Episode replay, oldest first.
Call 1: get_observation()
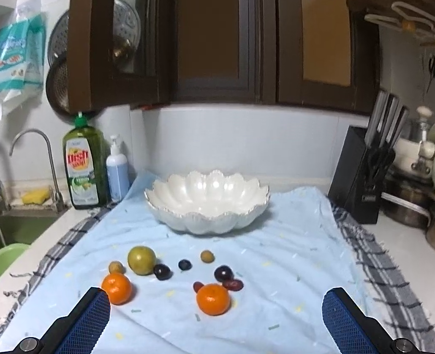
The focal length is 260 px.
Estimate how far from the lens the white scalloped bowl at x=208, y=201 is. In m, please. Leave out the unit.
0.665
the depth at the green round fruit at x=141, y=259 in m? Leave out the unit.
0.381
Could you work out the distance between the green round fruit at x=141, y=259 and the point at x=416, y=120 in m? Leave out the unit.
0.733
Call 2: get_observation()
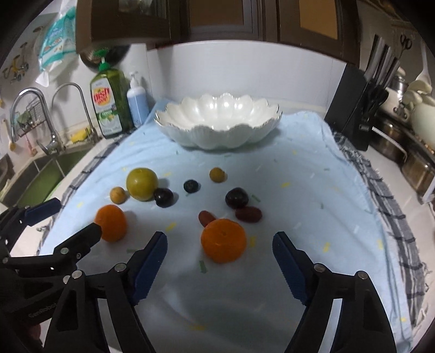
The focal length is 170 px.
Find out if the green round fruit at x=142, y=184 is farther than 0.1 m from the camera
yes
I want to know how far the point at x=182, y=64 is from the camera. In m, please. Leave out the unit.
0.390
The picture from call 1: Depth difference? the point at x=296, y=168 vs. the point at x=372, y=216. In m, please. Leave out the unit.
0.167
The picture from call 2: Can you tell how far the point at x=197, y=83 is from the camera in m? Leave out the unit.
0.434
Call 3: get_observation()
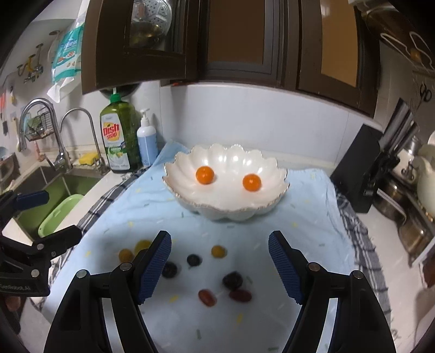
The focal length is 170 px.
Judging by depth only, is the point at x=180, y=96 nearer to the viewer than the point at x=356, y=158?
no
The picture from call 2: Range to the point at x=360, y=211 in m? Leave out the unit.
0.187
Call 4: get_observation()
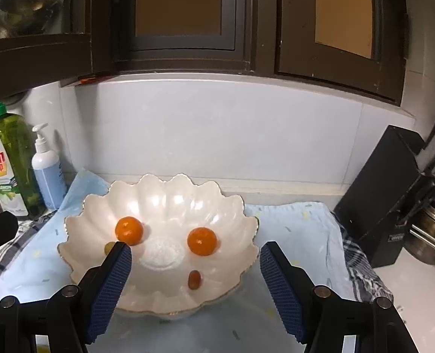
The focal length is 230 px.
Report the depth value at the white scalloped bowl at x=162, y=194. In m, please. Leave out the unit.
0.417
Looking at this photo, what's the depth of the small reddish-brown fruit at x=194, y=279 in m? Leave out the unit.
0.284
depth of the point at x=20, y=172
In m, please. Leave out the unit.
0.319
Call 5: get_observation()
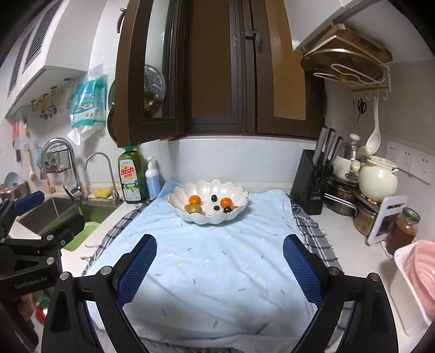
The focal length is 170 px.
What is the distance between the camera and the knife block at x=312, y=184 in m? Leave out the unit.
0.521
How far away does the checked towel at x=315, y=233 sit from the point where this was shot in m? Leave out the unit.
0.440
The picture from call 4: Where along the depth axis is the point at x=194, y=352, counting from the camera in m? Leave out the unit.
0.206
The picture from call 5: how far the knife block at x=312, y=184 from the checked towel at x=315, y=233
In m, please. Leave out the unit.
0.173
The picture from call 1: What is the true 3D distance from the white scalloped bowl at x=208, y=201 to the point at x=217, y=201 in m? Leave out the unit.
0.024
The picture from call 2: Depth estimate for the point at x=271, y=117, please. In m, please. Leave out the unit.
0.343
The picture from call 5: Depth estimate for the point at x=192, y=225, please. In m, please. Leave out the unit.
0.509
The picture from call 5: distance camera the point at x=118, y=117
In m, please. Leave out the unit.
0.389
